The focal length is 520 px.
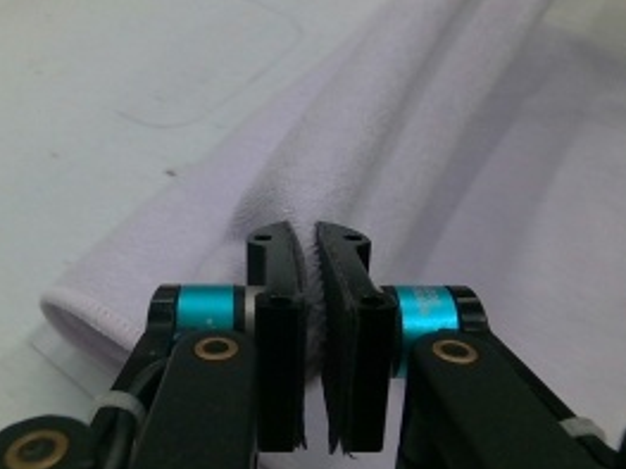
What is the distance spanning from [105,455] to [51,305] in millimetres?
119

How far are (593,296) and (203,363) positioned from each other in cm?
20.9

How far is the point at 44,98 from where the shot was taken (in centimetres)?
25.9

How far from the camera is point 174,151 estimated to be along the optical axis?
0.810 ft

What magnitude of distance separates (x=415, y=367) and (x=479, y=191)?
0.665 ft

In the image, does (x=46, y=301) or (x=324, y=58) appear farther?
(x=324, y=58)

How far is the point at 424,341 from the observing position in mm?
75

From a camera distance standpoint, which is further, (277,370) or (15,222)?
(15,222)

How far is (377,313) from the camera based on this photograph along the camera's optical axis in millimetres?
79

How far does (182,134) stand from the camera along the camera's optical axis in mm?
255

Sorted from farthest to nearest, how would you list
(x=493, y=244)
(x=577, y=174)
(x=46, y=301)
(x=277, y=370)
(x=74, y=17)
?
(x=74, y=17)
(x=577, y=174)
(x=493, y=244)
(x=46, y=301)
(x=277, y=370)

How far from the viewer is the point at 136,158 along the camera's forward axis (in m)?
0.240

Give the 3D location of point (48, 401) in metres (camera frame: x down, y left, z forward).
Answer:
(0.056, 0.088, 0.162)

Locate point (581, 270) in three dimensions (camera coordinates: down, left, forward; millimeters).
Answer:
(16, -115, 237)

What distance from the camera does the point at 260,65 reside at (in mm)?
304

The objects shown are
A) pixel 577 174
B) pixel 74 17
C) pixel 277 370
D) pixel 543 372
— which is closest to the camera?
pixel 277 370

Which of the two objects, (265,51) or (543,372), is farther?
(265,51)

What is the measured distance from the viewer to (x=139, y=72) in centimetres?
28.4

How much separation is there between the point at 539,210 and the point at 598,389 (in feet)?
0.293

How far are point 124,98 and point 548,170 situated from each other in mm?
223

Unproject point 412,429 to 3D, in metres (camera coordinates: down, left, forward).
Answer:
(0.027, -0.014, 0.074)

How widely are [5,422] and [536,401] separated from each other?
160 millimetres

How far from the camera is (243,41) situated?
31.8 centimetres
